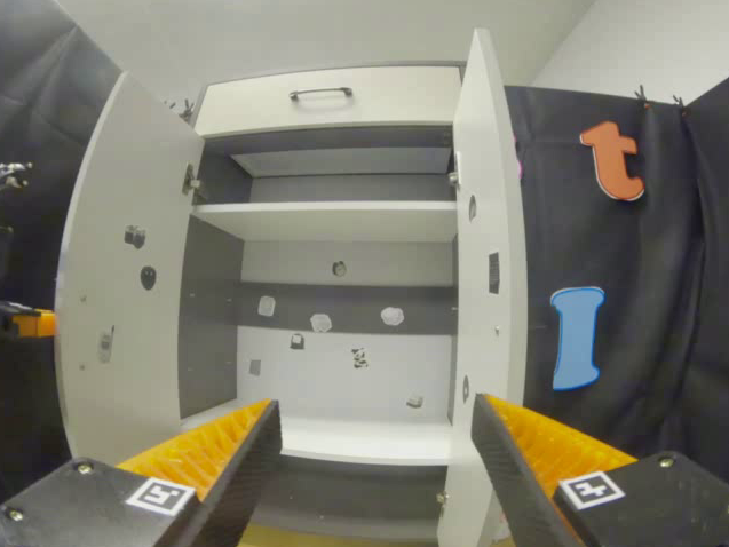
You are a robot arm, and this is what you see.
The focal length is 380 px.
Out of the spot at (x=227, y=391) and the spot at (x=362, y=66), closest to the camera is the spot at (x=362, y=66).
The distance from the spot at (x=174, y=81) to the spot at (x=382, y=190) is 2319 mm.
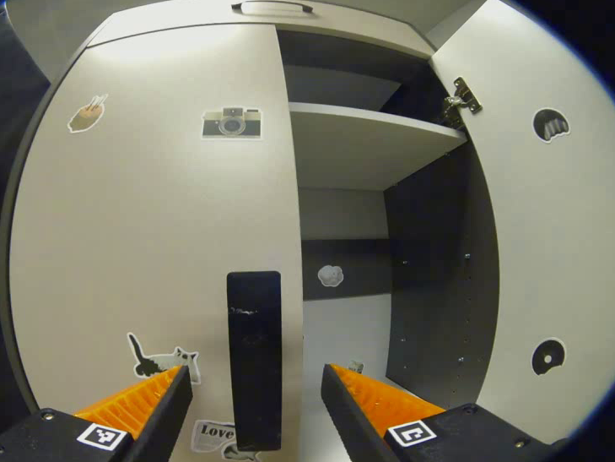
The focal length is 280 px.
Out of the spot at (x=390, y=76) and the spot at (x=481, y=249), closest to the camera is the spot at (x=481, y=249).
The distance from the spot at (x=371, y=432) to the spot at (x=171, y=281) is 151 mm.
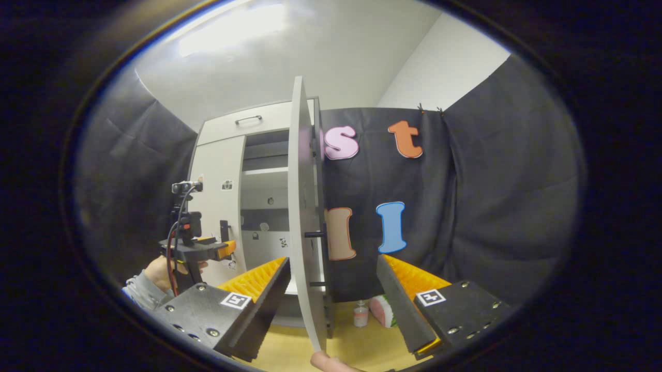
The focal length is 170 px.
Out of the spot at (x=325, y=150) and the spot at (x=203, y=191), closest to the camera is the spot at (x=203, y=191).
The distance from the spot at (x=230, y=100) to the spot at (x=203, y=191) is 2060 mm.
